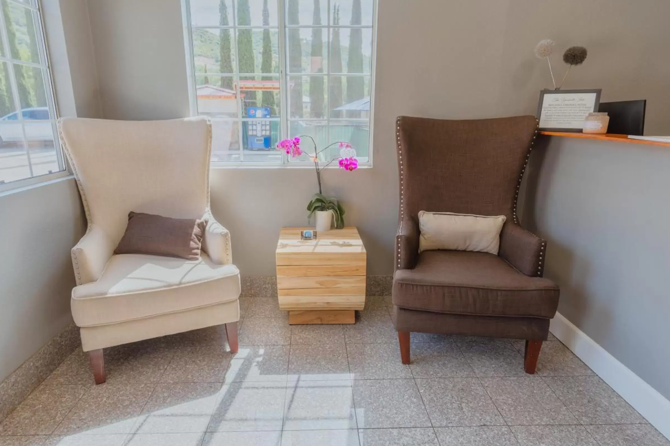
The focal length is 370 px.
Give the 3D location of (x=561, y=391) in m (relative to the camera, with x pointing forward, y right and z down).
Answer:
(1.76, 1.05, 0.78)

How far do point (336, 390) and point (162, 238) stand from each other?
1207 mm

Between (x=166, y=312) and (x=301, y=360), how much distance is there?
73 centimetres

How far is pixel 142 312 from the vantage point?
1704mm

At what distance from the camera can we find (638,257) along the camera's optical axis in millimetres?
1625

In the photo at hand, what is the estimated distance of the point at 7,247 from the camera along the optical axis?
157 cm

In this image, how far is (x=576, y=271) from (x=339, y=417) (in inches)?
57.3

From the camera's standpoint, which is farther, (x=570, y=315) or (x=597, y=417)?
(x=570, y=315)

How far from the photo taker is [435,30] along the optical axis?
90.0 inches

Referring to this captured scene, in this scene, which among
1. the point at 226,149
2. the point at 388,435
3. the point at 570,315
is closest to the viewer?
the point at 388,435

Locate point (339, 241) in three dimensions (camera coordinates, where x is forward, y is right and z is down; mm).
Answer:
(2287, 22, 112)

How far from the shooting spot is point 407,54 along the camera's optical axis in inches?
91.1

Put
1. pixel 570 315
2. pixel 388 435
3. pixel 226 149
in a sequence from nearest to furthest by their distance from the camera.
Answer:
pixel 388 435 → pixel 570 315 → pixel 226 149

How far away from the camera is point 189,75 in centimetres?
234

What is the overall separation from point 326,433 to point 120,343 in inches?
41.3

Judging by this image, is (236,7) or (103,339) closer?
(103,339)

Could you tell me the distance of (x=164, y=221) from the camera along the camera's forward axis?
205 centimetres

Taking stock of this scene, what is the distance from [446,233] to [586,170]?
0.76 meters

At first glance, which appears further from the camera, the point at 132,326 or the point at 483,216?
the point at 483,216

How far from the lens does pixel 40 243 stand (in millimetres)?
1778

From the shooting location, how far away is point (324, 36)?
7.79ft

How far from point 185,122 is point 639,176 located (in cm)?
233

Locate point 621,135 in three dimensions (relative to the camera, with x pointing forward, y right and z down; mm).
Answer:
(1755, 1339, -413)
